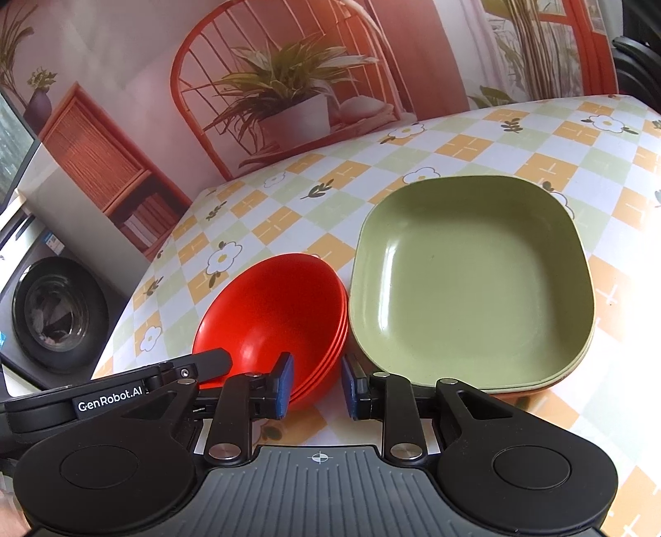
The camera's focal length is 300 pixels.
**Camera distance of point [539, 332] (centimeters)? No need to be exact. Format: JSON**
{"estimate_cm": 15}

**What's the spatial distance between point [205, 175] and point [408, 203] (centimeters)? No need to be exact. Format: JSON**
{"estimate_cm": 57}

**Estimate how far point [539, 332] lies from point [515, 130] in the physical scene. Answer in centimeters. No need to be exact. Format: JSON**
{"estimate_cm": 29}

